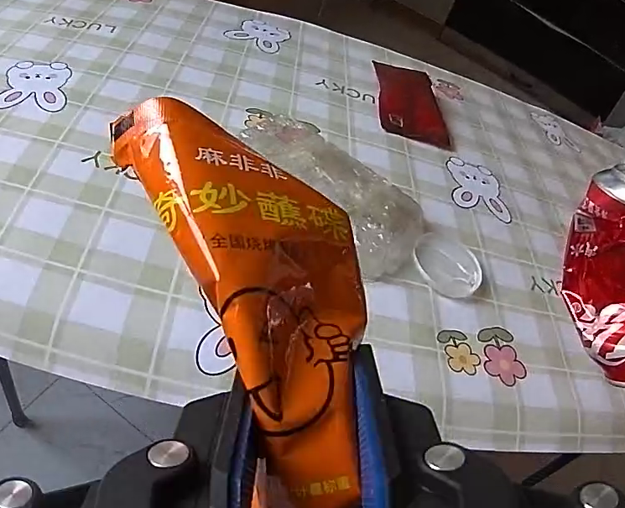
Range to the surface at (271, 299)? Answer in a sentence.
The surface at (271, 299) has a depth from the camera of 11.0 centimeters.
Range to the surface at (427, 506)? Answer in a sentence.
The surface at (427, 506) has a depth from the camera of 7.5 centimeters.
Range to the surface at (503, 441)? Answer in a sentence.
The surface at (503, 441) has a depth from the camera of 34.2 centimeters.
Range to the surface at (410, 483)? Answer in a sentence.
The surface at (410, 483) has a depth from the camera of 7.9 centimeters.
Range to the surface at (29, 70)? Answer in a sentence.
The surface at (29, 70) has a depth from the camera of 44.7 centimeters.
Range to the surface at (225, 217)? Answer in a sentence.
The surface at (225, 217) has a depth from the camera of 11.4 centimeters.
